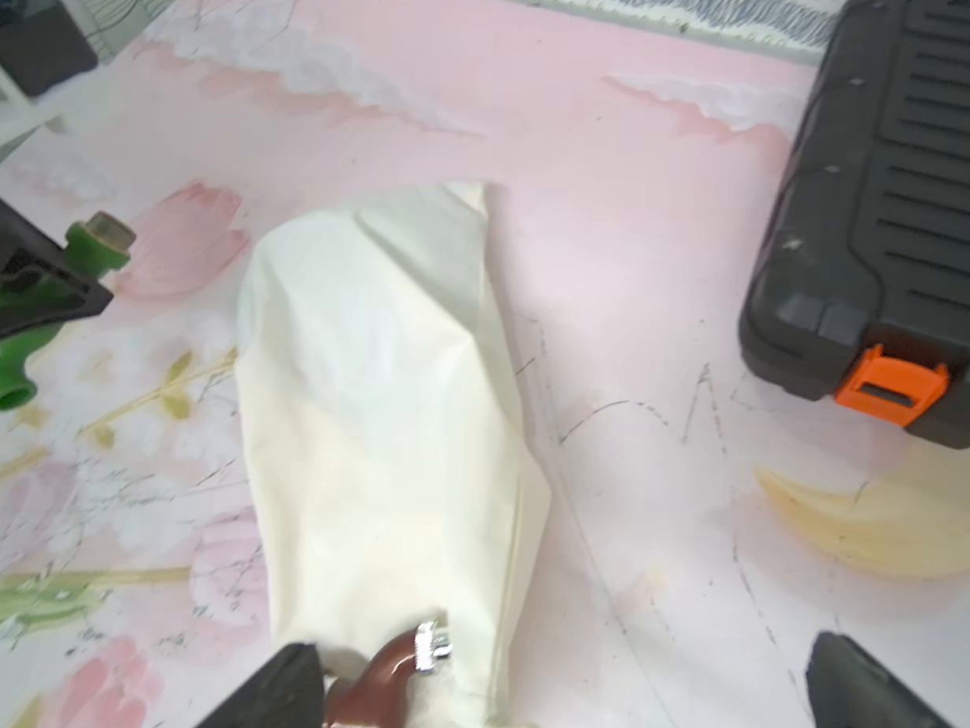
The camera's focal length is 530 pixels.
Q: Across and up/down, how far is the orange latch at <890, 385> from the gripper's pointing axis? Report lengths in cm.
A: 15.6 cm right; 3.2 cm down
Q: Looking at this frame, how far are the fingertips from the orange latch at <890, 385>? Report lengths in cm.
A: 22.7 cm
